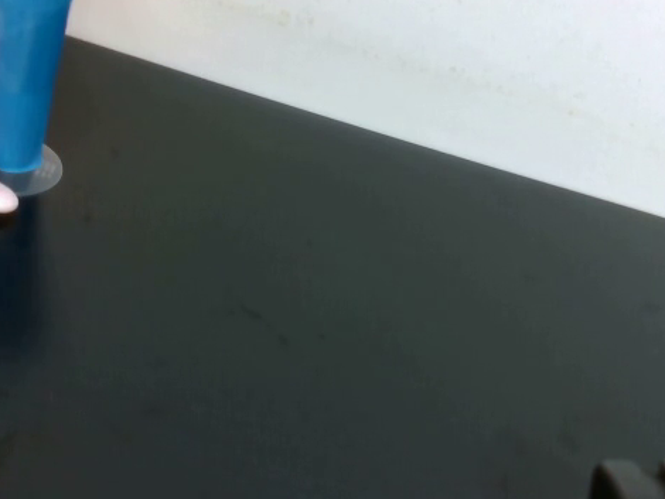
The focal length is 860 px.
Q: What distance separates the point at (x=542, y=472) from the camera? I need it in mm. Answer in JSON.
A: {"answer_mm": 406}
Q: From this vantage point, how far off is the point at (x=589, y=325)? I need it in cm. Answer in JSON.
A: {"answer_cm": 50.4}
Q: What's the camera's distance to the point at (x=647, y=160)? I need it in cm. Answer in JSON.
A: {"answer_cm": 60.6}
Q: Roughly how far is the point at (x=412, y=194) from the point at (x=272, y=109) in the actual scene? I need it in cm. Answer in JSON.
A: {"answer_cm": 11.1}
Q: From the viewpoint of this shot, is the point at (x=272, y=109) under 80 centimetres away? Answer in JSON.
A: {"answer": true}
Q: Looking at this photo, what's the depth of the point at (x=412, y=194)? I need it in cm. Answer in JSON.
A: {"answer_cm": 55.3}
